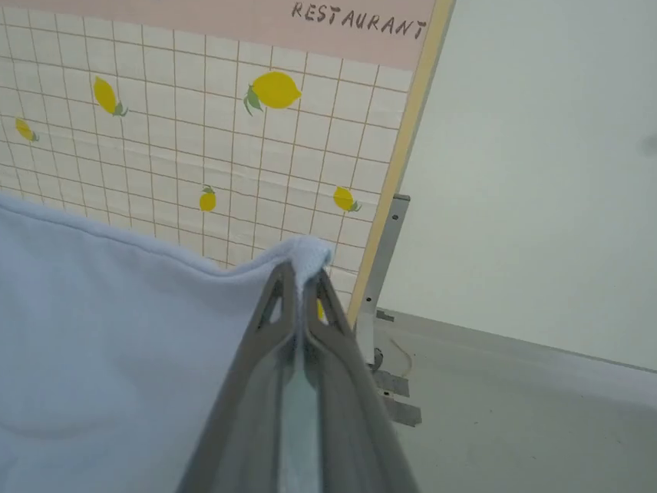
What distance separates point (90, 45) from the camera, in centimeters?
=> 52.4 cm
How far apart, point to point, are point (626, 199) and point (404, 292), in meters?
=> 0.449 m
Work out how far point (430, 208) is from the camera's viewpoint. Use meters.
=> 0.791 m
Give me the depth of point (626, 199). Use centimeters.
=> 74.8 cm
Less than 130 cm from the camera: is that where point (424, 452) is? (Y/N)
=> Y
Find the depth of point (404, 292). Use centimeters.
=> 90.4 cm
